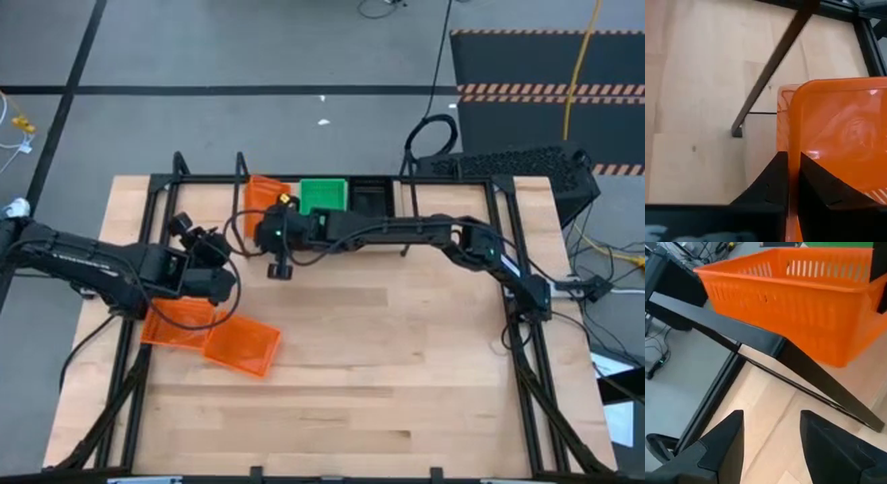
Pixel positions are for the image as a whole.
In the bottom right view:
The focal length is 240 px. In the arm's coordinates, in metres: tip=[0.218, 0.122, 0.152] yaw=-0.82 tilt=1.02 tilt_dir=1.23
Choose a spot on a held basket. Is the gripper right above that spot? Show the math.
Held basket: pixel (812, 302)
Where the gripper would land: (874, 468)
Gap right in the picture ≈ 0.021 m (measured in the arm's xy plane; from this camera angle, the point appears left of the landing spot)
Gap up in the picture ≈ 0.074 m
Picture right, in the arm's axes = (cos(yaw), sin(yaw)) = (cos(-0.82), sin(-0.82)) = (0.682, -0.731)
Picture up, in the arm's axes = (-sin(yaw), cos(yaw)) = (0.731, 0.682)
Move = gap right × picture right + gap up × picture up = 0.021 × (0.682, -0.731) + 0.074 × (0.731, 0.682) = (0.068, 0.035) m
New position = tip + move = (0.218, 0.122) + (0.068, 0.035) = (0.286, 0.157) m
Distance to move = √(0.068² + 0.035²) = 0.076 m
Lined up (within 0.02 m)? 0.076 ≥ 0.02, so no
